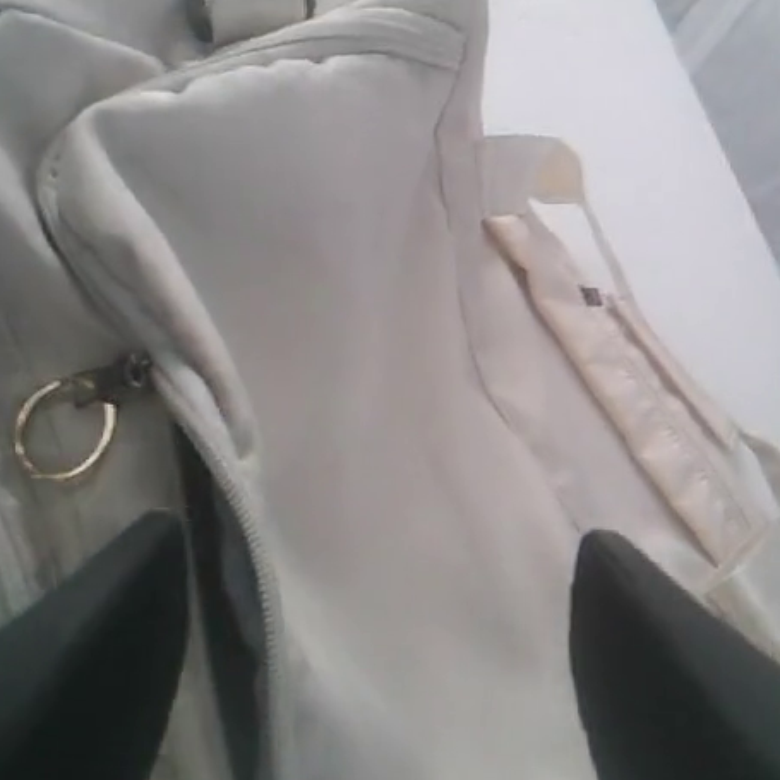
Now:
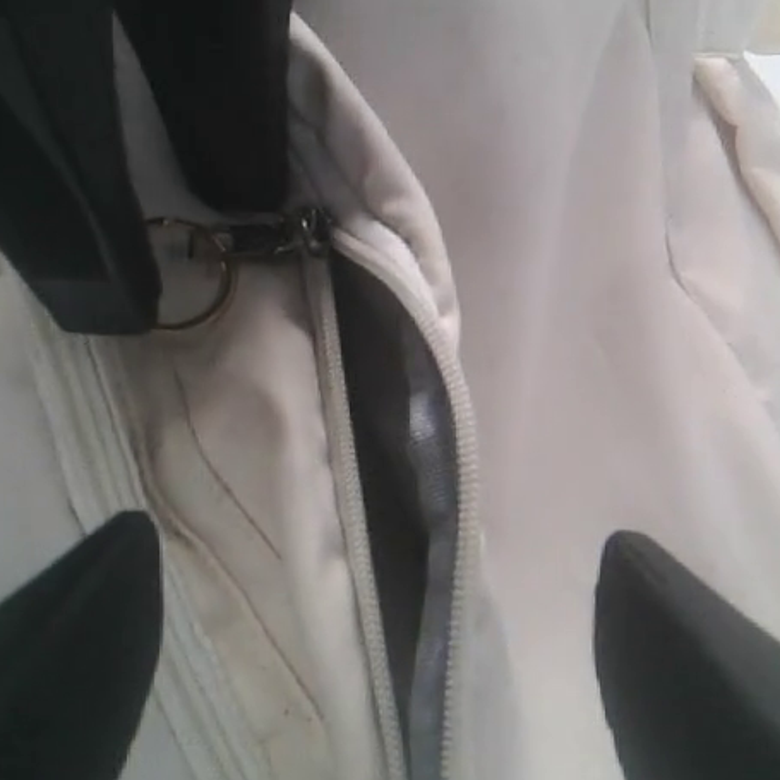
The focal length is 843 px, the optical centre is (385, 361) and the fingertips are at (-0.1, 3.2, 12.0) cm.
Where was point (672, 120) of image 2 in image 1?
[469, 271]
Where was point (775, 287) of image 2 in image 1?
[568, 393]
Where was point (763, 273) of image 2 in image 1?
[557, 383]
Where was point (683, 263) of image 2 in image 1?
[488, 381]
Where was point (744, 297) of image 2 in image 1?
[541, 404]
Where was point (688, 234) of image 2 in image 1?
[490, 357]
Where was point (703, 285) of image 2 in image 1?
[506, 398]
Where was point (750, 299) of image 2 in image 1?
[545, 405]
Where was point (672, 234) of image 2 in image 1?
[479, 359]
